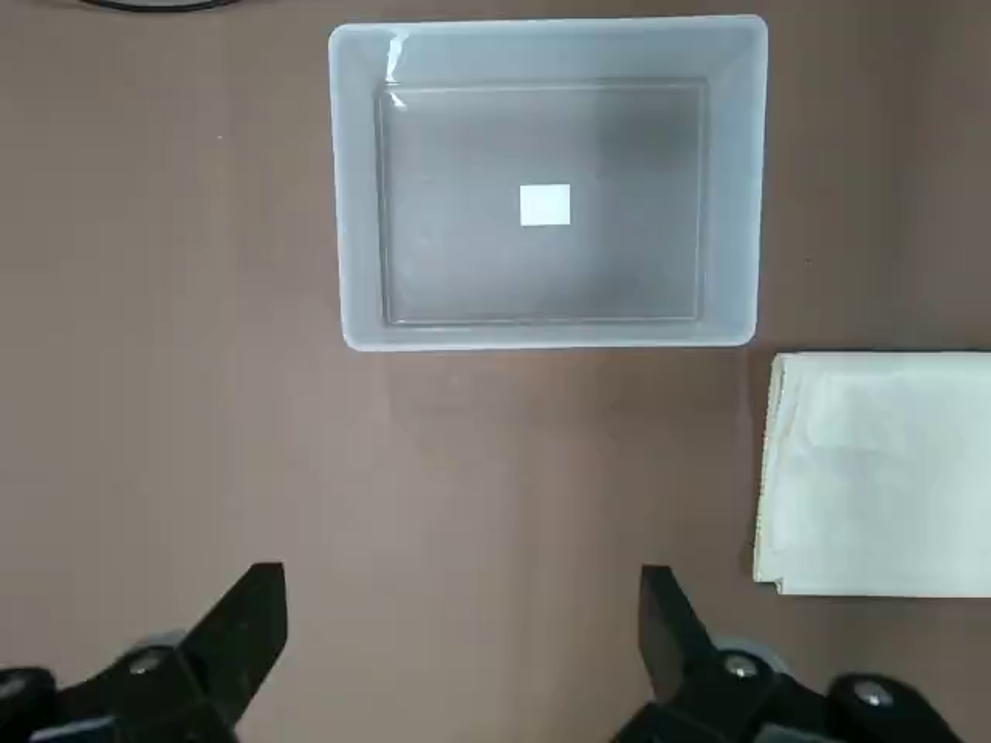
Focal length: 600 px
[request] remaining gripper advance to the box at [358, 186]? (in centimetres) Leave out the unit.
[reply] 36.0
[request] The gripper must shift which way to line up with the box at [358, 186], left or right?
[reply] left
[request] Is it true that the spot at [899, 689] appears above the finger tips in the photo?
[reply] no
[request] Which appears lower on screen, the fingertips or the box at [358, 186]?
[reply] the fingertips
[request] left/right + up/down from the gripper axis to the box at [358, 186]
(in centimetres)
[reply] left by 11.3, then up by 16.6
